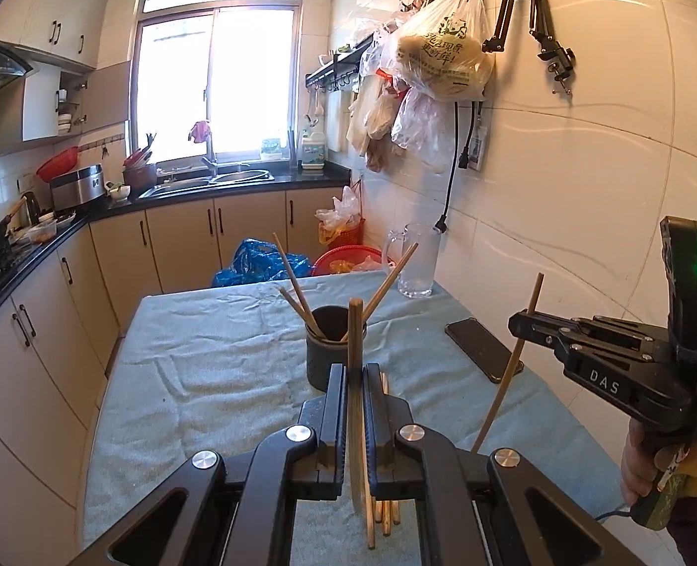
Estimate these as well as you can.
Prompt: Which is farther out, point (466, 230) or point (546, 202)?
Response: I think point (466, 230).

Prompt: Relative to the camera, is point (114, 306) farther off than point (462, 320)?
Response: Yes.

Prompt: How much farther off is point (433, 263) than point (181, 366)?
Response: My estimate is 21.7 cm.

Prompt: how far away is point (541, 386) from the camera in this shot
Response: 42.1 cm from the camera.

